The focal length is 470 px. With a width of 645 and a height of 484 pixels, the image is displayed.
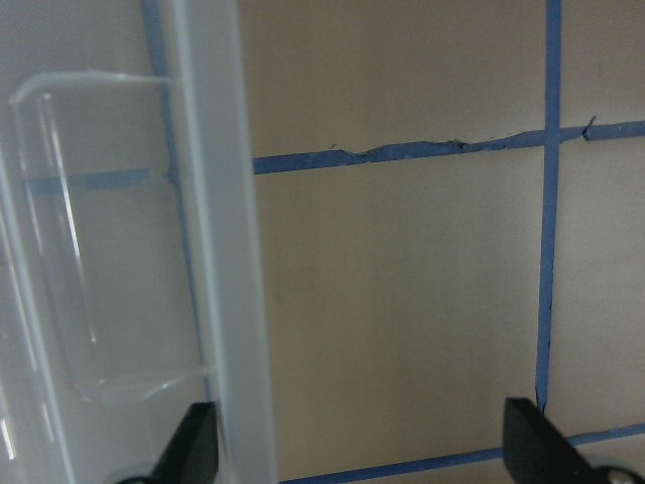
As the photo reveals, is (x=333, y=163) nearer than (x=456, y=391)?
Yes

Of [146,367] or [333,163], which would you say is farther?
[146,367]

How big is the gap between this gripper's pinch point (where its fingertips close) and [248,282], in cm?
16.4

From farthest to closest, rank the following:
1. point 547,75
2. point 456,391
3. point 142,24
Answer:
point 456,391 > point 547,75 > point 142,24

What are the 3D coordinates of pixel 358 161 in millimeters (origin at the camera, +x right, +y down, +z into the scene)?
(19, -49, 295)

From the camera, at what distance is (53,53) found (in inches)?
10.25

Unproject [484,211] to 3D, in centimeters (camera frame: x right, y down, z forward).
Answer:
(10.4, -1.9, 31.3)

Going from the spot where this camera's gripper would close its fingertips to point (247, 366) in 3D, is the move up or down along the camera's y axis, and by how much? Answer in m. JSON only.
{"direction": "down", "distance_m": 0.028}

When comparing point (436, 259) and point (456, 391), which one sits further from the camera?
point (456, 391)

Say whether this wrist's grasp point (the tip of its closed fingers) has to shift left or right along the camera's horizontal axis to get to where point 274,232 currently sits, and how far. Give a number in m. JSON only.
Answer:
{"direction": "left", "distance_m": 0.046}

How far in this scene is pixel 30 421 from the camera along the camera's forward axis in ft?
1.032

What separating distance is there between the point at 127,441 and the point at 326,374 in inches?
5.79

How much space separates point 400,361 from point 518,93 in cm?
19.7

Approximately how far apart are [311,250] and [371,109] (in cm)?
9.7

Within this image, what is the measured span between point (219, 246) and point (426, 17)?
189mm

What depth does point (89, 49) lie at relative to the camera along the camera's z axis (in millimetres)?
262

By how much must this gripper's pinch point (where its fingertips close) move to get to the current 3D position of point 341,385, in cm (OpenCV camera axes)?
(-0.2, 4.5, 17.5)

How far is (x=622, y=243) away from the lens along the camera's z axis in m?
0.330

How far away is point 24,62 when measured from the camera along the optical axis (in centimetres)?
26.0

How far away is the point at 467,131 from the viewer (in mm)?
297

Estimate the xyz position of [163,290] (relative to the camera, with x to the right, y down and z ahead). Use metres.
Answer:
(-0.107, 0.034, 0.302)

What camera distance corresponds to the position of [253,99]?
0.914 feet

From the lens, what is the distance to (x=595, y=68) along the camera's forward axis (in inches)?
11.65

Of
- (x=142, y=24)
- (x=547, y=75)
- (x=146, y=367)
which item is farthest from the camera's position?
(x=146, y=367)

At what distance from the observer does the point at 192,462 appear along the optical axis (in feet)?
0.387

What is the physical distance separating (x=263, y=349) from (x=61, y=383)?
5.33 inches

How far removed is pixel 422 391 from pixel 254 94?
9.38 inches
